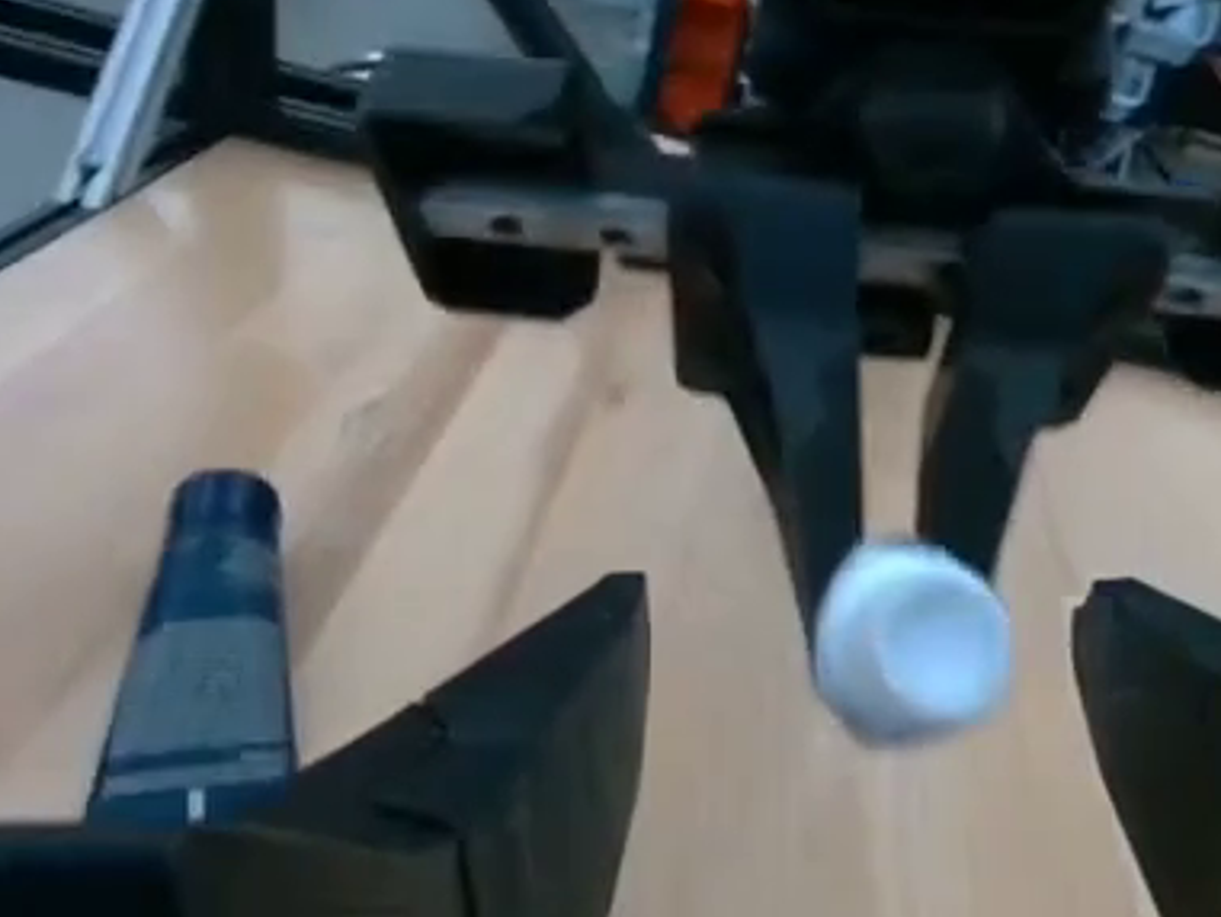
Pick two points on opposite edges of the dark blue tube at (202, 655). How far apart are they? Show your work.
Actual size ≈ 3.8 cm
Endpoints: (140, 638), (285, 678)
Apparent size = √((285 - 140)² + (678 - 638)²) = 150 px
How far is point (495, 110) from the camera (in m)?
0.165
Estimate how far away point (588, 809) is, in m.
0.083
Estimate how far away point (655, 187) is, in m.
0.183
